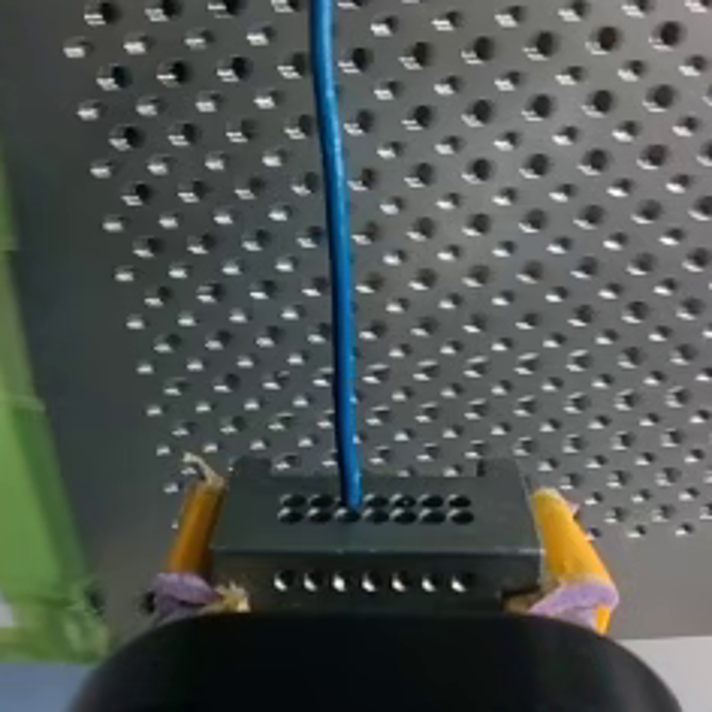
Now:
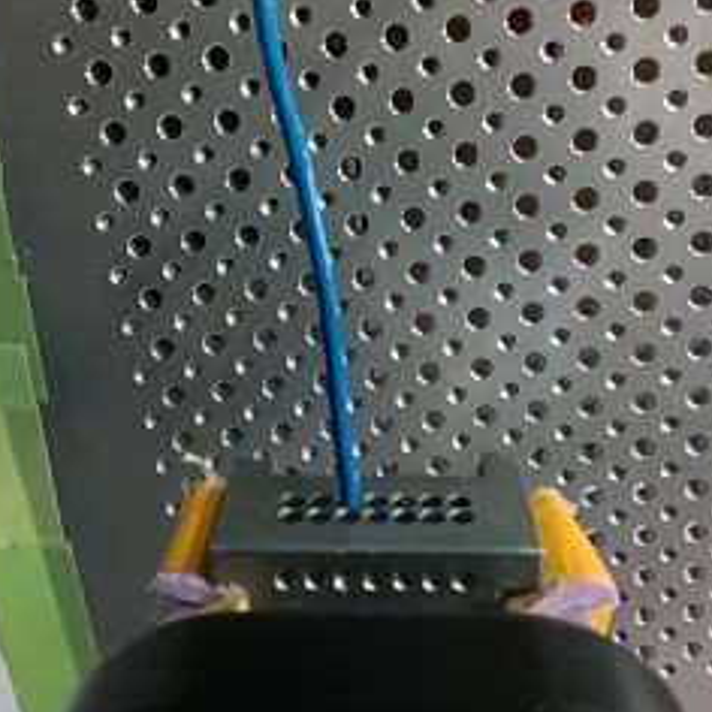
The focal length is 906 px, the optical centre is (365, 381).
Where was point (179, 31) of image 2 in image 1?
out of view
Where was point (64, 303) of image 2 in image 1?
[33, 144]
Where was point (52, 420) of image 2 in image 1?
[20, 273]
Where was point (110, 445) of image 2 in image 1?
[82, 301]
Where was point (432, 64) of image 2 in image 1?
out of view
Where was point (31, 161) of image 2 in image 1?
out of view
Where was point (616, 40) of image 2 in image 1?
out of view
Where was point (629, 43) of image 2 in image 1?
out of view
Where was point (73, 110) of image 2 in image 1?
out of view
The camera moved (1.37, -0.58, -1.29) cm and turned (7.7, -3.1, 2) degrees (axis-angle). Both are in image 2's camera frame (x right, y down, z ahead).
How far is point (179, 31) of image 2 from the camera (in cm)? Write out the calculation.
Match in image 1: out of view, so can't triangulate
Depth ≈ 30.1 cm
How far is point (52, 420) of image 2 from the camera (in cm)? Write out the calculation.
Match in image 1: (20, 273)
Lens distortion: small
With the camera's turn undone = (20, 273) rotated by (-7.7, 3.1, -2) degrees = (76, 407)
Disparity in x = 76 - 52 = 24 px
Pixels from centre = 76 - 365 = -289 px
Depth = (focal length · move right - pixels from centre · move ahead) / disparity = (906 · 1.37 - (-289) · (-1.29)) / 24 = (1241.22 - 372.81) / 24 = 868.41 / 24 = 36.2 cm
